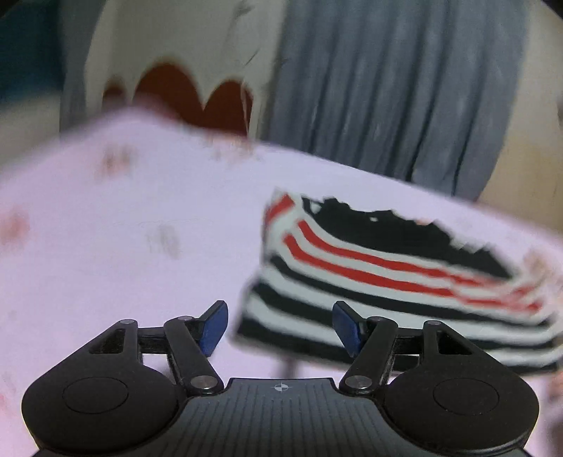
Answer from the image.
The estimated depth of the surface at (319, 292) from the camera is 250 mm.
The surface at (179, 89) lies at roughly 1433 mm from the camera.
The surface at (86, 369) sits 54 mm from the camera.
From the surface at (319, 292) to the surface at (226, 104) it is 1562 mm.
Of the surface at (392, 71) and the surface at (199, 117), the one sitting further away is the surface at (199, 117).
